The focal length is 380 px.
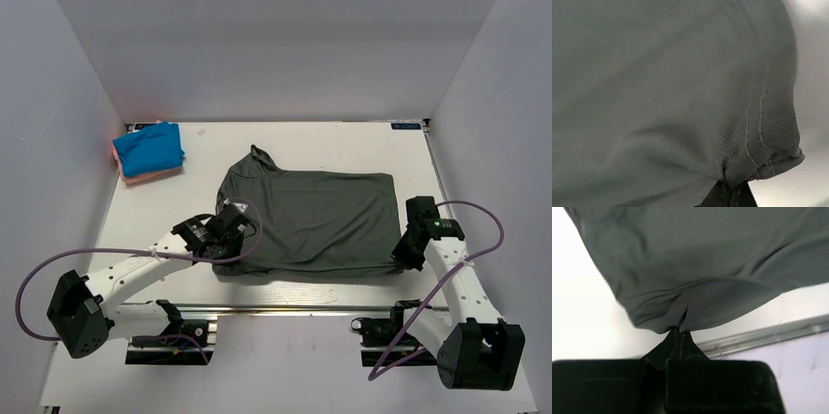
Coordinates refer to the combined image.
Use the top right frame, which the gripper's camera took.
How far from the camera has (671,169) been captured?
0.221m

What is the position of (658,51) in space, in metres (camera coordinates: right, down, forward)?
(-0.015, -0.025, 0.195)

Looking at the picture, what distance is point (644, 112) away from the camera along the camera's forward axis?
0.210m

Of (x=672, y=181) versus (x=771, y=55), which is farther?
(x=672, y=181)

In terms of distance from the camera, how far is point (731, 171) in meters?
0.143

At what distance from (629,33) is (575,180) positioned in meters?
0.098

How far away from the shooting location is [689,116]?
0.203 m

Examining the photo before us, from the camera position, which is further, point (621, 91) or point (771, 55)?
point (621, 91)

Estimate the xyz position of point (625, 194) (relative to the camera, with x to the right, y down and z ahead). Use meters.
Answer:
(-0.039, 0.056, 0.234)

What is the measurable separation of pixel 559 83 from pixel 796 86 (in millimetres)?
123

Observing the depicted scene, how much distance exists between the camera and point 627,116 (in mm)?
213

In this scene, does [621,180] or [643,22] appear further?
[621,180]

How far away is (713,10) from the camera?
18.1 cm

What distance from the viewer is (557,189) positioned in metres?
0.240

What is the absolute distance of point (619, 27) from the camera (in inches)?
7.62

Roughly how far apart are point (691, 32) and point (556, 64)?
72 mm
